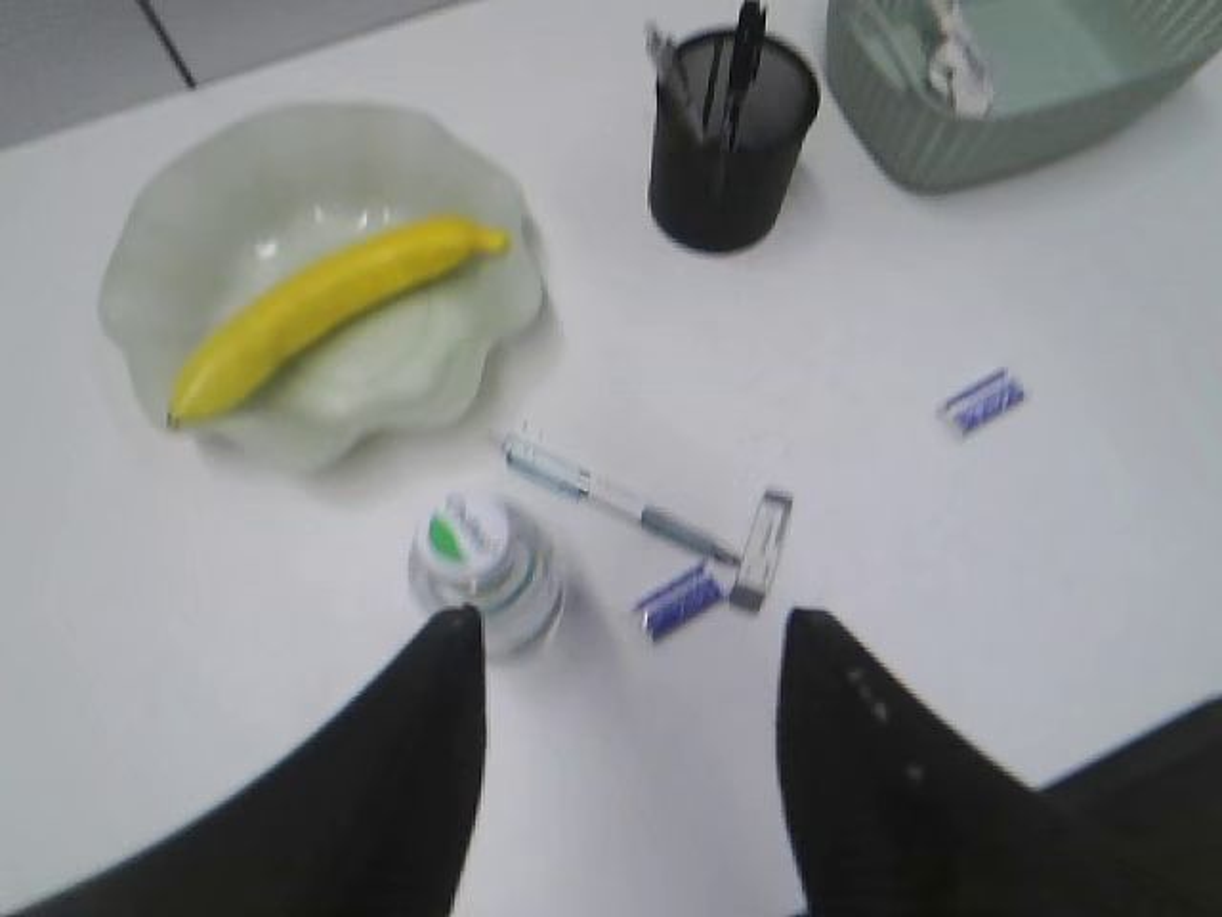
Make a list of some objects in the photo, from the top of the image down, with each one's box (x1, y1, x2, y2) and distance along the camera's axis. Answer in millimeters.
1. green plastic basket: [827, 0, 1222, 191]; 592 mm
2. white object: [928, 0, 995, 118]; 563 mm
3. black pen: [720, 0, 766, 153]; 473 mm
4. black pen holder: [649, 29, 819, 252]; 478 mm
5. white object: [99, 105, 542, 470]; 520 mm
6. yellow banana: [168, 216, 510, 428]; 474 mm
7. purple battery: [939, 369, 1027, 437]; 512 mm
8. clear pen: [495, 434, 741, 565]; 494 mm
9. white object: [727, 487, 792, 611]; 472 mm
10. clear plastic bottle: [409, 493, 563, 657]; 307 mm
11. white object: [414, 493, 510, 588]; 308 mm
12. purple battery: [638, 565, 726, 642]; 463 mm

